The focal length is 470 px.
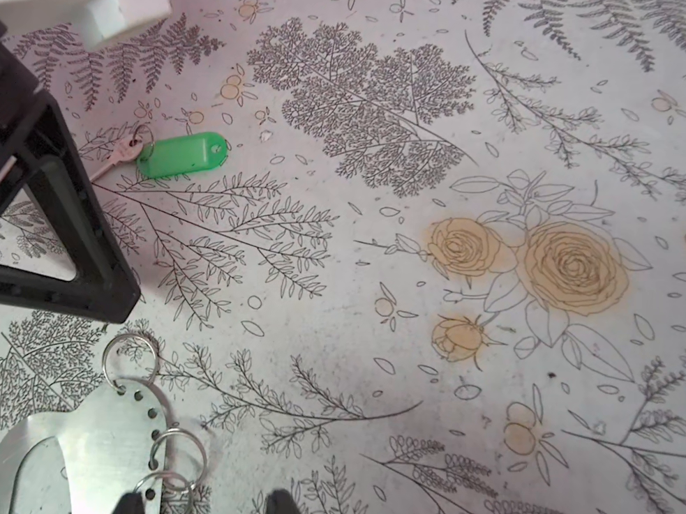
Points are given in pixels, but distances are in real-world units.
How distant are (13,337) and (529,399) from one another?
22.2 centimetres

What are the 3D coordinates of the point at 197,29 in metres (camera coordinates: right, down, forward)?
(-0.089, -0.132, 0.275)

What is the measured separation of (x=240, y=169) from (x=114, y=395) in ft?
0.396

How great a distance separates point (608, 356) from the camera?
21.7 cm

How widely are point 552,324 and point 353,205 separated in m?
0.091

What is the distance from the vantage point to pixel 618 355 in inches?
8.57

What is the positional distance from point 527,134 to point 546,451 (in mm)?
134

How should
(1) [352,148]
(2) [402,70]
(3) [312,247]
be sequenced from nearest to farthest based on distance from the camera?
(3) [312,247], (1) [352,148], (2) [402,70]

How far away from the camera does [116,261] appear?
0.160m

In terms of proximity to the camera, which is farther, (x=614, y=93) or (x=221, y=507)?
(x=614, y=93)

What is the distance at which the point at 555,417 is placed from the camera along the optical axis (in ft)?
0.674

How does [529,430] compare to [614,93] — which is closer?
[529,430]

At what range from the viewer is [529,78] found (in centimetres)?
27.2

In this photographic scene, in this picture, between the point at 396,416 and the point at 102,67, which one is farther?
the point at 102,67

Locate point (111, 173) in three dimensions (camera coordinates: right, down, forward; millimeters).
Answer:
(-124, -43, 231)

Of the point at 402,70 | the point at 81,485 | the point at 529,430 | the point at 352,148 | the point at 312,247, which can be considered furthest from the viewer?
the point at 402,70

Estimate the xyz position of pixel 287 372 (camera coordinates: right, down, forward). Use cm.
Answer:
(-2.5, 4.5, 20.0)

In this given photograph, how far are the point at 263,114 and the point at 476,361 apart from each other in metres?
0.151

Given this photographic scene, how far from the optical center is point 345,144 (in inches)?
9.78

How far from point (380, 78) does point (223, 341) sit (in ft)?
0.513

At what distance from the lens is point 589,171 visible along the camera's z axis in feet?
0.823

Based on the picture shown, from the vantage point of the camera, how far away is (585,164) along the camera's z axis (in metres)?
0.252

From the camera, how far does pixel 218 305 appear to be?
8.19 inches
